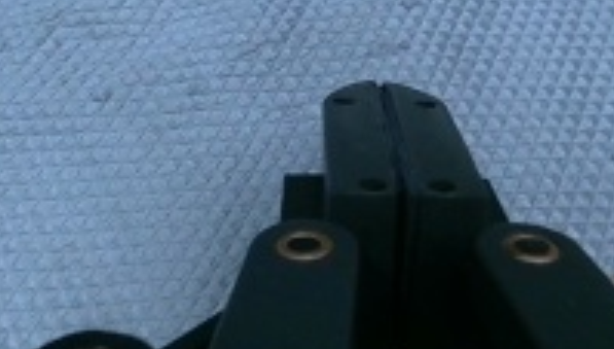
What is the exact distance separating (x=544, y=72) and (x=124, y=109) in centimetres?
7.7

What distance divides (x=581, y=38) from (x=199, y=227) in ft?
0.265

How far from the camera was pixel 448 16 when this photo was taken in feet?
0.424

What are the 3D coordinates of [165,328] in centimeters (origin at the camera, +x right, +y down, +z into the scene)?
(-1.9, 2.1, 9.3)

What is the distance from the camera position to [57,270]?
0.354 feet

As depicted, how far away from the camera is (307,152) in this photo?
4.13 inches

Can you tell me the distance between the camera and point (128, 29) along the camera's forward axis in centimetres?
12.9

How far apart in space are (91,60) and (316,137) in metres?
0.049

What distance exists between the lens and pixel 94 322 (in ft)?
0.310

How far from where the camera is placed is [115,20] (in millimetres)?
130

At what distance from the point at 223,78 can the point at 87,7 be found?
3.3 centimetres

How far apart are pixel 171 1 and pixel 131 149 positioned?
34mm

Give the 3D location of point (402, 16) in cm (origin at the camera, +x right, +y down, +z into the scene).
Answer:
(1.9, -3.1, 12.9)

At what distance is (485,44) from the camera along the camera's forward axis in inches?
4.97

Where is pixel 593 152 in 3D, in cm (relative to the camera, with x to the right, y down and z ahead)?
(5.0, -0.4, 11.6)

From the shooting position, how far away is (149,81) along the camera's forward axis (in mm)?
123

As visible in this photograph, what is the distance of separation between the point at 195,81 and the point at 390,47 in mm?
37

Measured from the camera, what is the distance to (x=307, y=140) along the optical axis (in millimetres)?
106
